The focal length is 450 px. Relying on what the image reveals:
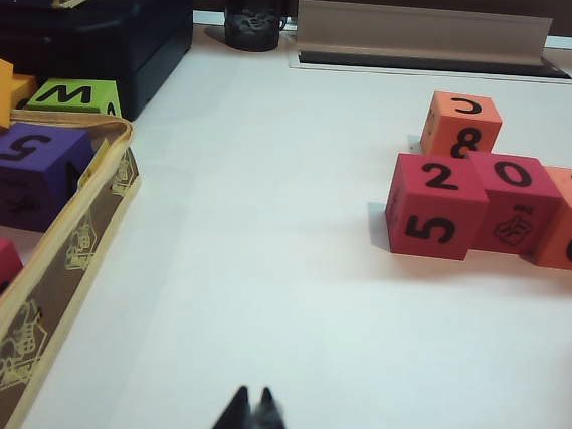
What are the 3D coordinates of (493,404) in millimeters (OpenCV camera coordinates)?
(104, 95, 225)

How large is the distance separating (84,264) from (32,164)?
67 millimetres

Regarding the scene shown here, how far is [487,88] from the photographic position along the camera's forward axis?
57.1 centimetres

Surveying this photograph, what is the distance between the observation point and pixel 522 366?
0.244 m

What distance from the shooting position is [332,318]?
0.861ft

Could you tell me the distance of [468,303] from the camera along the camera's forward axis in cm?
27.8

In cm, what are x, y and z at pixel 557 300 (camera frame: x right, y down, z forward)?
(17.2, 5.5, 28.5)

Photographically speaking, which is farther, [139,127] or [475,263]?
[139,127]

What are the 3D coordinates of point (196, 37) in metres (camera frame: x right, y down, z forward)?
(-0.124, -0.246, 0.646)

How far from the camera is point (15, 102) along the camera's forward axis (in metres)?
0.360

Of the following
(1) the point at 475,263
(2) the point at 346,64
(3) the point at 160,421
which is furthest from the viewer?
(2) the point at 346,64

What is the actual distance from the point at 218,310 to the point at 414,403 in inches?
4.55

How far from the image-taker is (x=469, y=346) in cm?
25.3

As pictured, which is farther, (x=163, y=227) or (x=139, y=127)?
(x=139, y=127)

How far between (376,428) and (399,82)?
1.484 ft

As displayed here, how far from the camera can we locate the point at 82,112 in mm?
345

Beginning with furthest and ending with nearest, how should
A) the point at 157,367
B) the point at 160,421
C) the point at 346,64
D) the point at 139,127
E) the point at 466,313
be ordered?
the point at 346,64
the point at 139,127
the point at 466,313
the point at 157,367
the point at 160,421

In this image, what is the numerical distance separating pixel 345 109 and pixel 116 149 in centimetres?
26.5

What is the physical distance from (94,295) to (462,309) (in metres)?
0.217

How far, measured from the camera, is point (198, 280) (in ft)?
0.919

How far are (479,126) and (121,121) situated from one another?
281 mm

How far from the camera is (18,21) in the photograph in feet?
1.200

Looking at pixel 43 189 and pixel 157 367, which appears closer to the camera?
pixel 157 367
